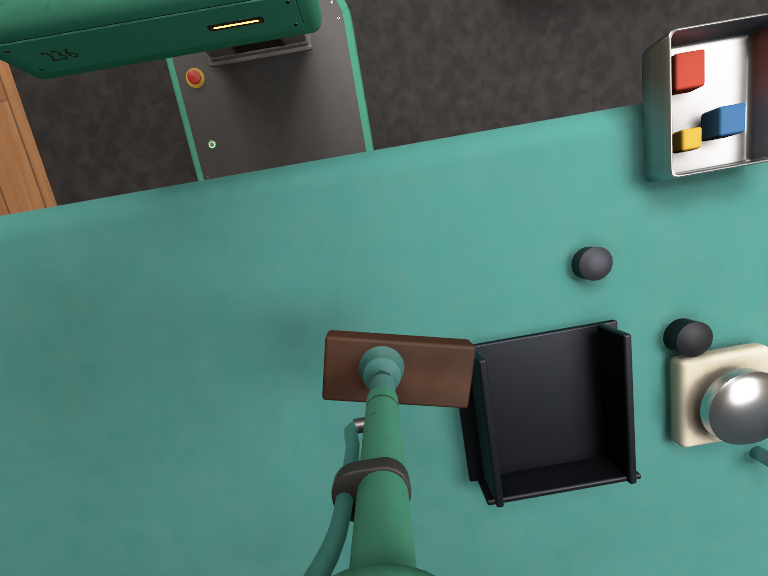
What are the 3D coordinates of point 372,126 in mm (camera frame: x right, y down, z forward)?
(-41, -569, 1054)

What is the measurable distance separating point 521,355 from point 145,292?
1.588 feet

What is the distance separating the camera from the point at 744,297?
39.6cm

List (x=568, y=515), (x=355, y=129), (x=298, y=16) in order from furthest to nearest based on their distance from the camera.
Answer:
(x=355, y=129) → (x=568, y=515) → (x=298, y=16)

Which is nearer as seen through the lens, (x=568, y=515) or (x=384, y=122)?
(x=568, y=515)

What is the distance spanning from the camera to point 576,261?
0.37 meters

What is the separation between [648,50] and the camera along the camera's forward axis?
0.33m

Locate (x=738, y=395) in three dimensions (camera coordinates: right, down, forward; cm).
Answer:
(42.8, 13.0, 36.2)

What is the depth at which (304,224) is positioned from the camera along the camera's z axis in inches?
14.34

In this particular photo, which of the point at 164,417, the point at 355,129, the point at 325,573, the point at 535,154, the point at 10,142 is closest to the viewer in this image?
the point at 325,573

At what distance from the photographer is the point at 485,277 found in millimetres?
382

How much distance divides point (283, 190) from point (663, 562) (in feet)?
2.56

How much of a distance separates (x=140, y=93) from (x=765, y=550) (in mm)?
1859

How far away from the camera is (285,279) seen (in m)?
0.37

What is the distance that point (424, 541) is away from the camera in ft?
1.45

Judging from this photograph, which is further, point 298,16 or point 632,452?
point 632,452

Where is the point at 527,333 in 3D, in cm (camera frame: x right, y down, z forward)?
(19.0, 6.0, 39.5)

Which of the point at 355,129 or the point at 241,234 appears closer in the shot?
the point at 241,234

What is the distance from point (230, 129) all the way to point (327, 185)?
0.64 m

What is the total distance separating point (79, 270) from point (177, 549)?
0.41 metres

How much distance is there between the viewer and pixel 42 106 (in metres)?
1.01

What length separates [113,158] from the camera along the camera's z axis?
1.05 meters

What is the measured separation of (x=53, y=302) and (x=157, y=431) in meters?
0.21
